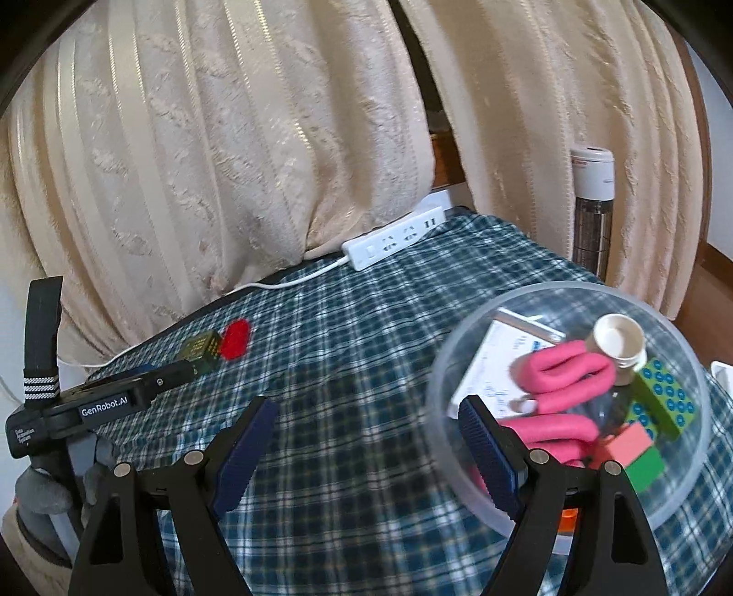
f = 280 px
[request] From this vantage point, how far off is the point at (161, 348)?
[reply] Roughly 0.485 m from the viewpoint.
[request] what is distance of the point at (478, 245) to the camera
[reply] The point at (478, 245) sits about 0.380 m away.
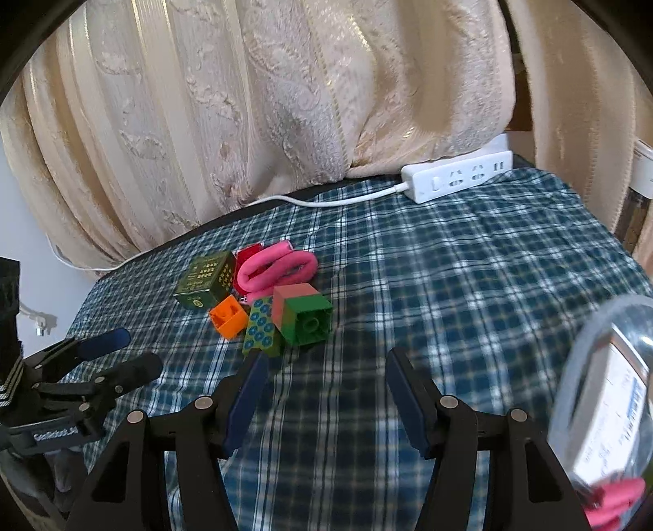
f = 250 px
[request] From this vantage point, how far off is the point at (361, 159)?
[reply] Roughly 0.341 m from the viewpoint.
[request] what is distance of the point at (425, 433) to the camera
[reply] The point at (425, 433) sits about 0.065 m away.
